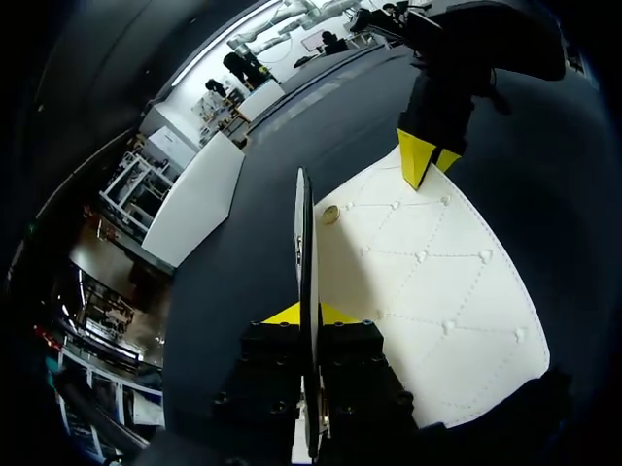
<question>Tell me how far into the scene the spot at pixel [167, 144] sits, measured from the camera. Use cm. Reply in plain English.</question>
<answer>The camera is separated from the spot at pixel [167, 144] by 351.0 centimeters.</answer>
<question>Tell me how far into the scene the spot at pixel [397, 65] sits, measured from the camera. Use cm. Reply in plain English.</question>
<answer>The camera is separated from the spot at pixel [397, 65] by 45.2 centimeters.</answer>
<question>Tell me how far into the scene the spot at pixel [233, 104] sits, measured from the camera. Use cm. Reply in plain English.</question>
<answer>The camera is separated from the spot at pixel [233, 104] by 411.1 centimeters.</answer>
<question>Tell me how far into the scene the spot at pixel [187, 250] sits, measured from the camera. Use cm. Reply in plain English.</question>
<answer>The camera is separated from the spot at pixel [187, 250] by 52.4 centimeters.</answer>
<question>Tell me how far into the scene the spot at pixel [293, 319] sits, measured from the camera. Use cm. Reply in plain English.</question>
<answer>The camera is separated from the spot at pixel [293, 319] by 9.6 centimeters.</answer>
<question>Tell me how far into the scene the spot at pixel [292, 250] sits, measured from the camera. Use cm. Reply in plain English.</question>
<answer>The camera is separated from the spot at pixel [292, 250] by 27.0 centimeters.</answer>
